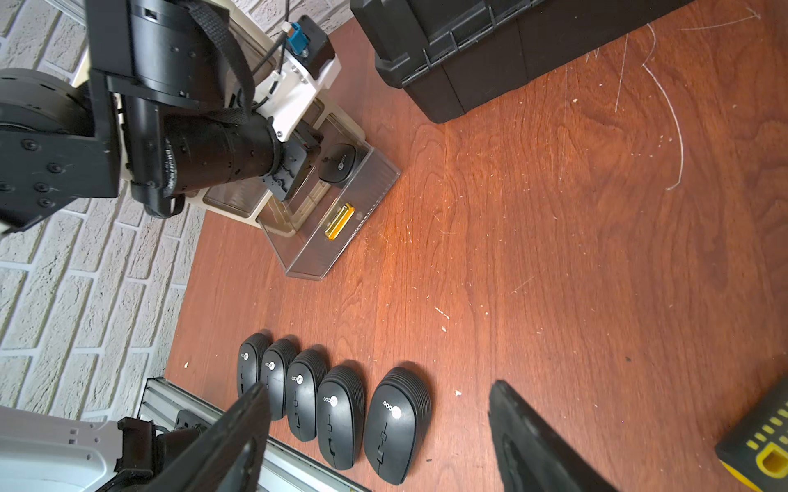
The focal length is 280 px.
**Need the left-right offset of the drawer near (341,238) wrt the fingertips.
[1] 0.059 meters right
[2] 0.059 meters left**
[2]

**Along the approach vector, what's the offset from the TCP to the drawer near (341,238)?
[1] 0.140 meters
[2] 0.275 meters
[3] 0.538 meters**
[2]

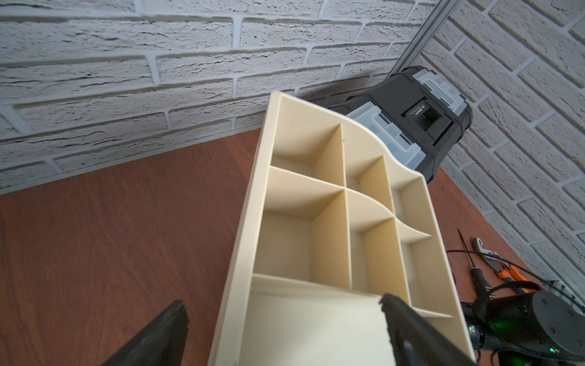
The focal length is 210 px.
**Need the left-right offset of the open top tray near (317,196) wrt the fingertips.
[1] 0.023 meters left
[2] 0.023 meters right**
[2]

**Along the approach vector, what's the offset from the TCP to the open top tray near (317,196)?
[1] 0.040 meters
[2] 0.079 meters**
[2]

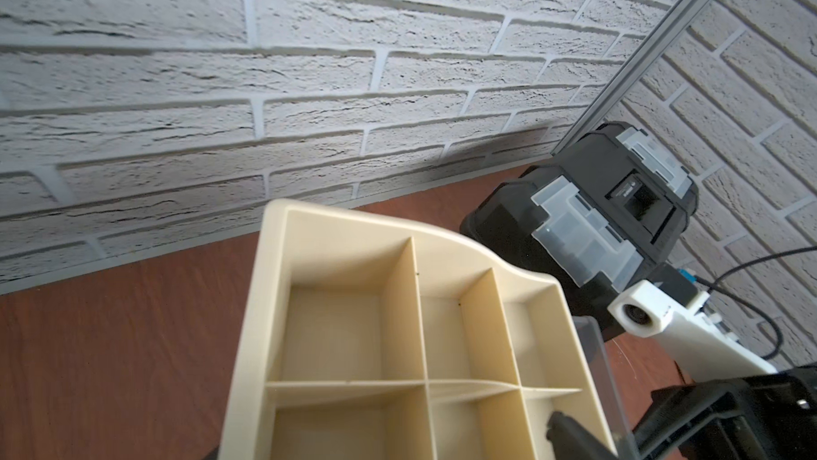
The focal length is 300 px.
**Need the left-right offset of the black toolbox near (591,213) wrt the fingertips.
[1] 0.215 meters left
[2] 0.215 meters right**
[2]

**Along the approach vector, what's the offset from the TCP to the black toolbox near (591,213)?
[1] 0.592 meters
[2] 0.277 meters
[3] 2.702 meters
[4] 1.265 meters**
[2]

